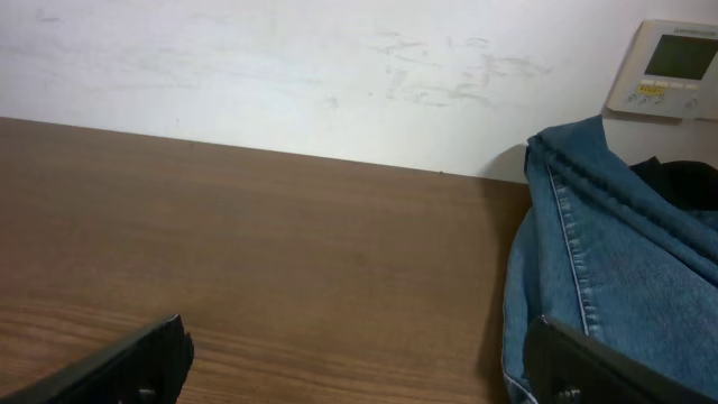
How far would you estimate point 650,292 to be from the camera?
30.6 cm

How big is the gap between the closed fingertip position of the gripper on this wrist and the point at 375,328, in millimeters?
235

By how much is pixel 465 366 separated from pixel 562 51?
1.520ft

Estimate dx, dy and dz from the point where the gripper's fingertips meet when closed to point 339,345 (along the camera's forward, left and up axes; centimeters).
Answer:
(20.3, 1.3, -8.3)

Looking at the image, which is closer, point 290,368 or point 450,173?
point 290,368

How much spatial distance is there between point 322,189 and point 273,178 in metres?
0.076

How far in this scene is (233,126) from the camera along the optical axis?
61.4cm

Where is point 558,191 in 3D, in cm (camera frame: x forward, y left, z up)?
(42.2, -23.6, 1.1)

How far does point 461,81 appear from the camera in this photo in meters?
0.549

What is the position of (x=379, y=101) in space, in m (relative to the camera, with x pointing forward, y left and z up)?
(0.574, -0.038, 0.157)

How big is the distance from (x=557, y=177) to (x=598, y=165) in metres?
0.046

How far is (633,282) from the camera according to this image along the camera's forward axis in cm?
31.5

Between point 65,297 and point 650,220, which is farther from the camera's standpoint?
point 650,220

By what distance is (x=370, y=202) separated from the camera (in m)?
0.508

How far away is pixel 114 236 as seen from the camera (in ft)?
1.274

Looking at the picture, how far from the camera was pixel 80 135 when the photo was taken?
60.6 cm

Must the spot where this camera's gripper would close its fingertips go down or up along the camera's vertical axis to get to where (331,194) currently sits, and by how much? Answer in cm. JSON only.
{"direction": "up", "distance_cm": 4.4}

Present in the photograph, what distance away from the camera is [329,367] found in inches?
10.94

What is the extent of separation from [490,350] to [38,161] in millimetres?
632

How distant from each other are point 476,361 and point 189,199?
1.255ft

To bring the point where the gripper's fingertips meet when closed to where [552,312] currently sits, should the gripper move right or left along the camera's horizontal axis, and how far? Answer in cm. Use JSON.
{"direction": "right", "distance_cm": 16.9}

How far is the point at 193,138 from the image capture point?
631mm

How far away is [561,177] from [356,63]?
326 millimetres

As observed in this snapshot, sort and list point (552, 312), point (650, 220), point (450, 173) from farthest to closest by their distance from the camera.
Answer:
point (450, 173)
point (650, 220)
point (552, 312)

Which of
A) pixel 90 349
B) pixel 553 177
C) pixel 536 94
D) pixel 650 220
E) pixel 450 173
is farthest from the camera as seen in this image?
pixel 450 173

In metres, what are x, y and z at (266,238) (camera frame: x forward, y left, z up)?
(0.413, 0.101, -0.043)

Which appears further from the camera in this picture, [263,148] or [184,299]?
[263,148]
